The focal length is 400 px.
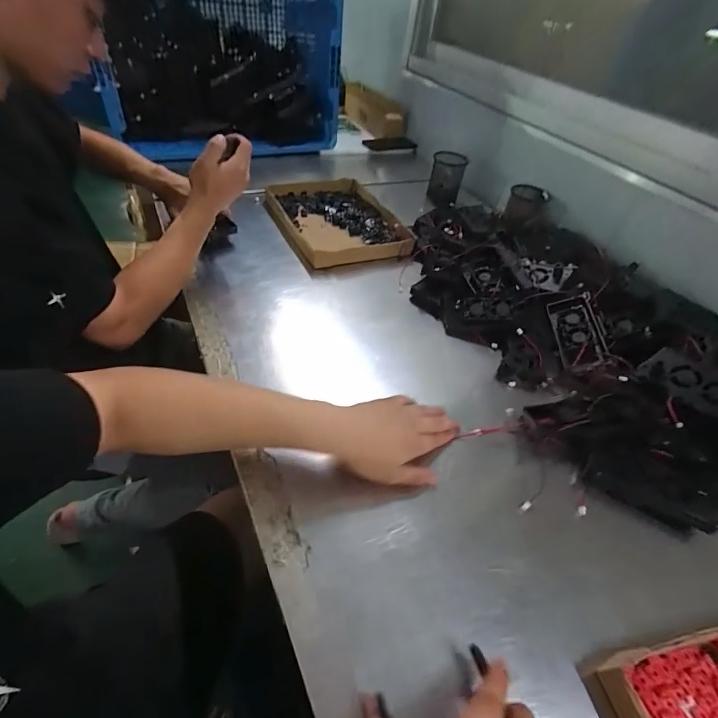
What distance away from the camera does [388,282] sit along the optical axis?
2.462ft

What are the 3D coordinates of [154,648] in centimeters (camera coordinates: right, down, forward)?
(-26.4, 37.3, 50.5)

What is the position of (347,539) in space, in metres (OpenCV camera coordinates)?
(-0.013, 0.188, 0.415)

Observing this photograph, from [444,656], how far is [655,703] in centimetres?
17.6

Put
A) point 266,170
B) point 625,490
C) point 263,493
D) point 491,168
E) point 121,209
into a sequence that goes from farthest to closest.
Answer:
point 121,209 > point 266,170 > point 491,168 > point 625,490 > point 263,493

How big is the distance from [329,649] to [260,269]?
58.8cm

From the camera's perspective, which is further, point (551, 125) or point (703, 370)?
point (551, 125)

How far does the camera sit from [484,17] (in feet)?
4.245

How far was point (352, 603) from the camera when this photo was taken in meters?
0.375

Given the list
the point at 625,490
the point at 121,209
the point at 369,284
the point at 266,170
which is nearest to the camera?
the point at 625,490

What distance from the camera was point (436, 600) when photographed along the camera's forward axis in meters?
0.386

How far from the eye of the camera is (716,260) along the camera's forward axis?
2.434 ft

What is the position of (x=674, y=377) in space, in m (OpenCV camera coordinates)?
(0.446, 0.027, 0.579)

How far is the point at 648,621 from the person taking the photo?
40.7 cm

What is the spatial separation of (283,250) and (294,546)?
553mm

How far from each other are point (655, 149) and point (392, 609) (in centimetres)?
88.4

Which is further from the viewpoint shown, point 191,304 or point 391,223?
point 391,223

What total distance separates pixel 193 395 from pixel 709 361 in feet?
2.277

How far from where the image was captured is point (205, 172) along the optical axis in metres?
0.612

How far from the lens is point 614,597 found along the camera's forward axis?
41.3 cm

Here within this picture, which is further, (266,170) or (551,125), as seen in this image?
(266,170)

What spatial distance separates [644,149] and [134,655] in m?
1.149

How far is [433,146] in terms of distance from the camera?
120.2cm
